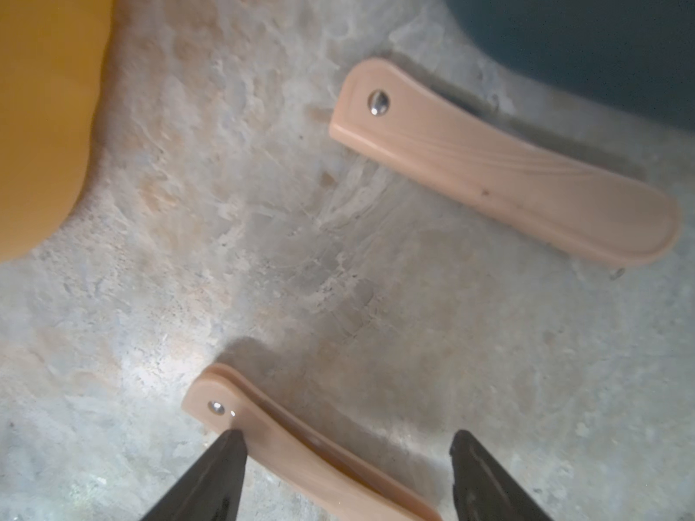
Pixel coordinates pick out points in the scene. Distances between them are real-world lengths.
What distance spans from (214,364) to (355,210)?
7.0cm

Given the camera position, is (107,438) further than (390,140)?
Yes

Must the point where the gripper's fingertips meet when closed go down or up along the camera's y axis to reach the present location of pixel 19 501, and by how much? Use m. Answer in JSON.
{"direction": "down", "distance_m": 0.036}

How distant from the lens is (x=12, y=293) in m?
0.101

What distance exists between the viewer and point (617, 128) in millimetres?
91

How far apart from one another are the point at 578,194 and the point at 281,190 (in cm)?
8.8

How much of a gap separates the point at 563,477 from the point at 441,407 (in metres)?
0.054

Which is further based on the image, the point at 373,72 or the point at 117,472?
the point at 117,472

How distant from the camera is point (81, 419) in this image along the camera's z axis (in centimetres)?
10.7

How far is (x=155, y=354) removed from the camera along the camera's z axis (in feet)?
0.338

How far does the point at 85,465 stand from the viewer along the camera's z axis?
11.0cm

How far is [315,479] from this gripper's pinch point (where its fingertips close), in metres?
0.018

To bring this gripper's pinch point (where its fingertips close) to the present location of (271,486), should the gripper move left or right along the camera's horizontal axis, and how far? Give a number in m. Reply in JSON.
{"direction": "left", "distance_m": 0.029}

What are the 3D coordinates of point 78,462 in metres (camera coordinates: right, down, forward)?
(-0.105, 0.074, 0.110)

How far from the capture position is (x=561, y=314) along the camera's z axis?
9.8 centimetres

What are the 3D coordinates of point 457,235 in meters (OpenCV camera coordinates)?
(0.036, -0.007, 0.096)

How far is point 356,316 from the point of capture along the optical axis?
0.100 metres

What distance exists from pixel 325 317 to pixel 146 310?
6.3 cm

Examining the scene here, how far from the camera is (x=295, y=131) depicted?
0.303 ft

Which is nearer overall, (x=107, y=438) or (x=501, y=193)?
(x=501, y=193)

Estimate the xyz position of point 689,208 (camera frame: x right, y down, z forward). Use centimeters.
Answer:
(10.7, -1.5, 9.3)

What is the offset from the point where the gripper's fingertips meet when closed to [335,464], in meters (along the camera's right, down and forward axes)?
(-0.004, 0.013, 0.009)

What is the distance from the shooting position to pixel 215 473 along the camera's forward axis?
7.2 centimetres

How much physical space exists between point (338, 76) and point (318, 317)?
71mm

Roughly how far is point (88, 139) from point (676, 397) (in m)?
0.208
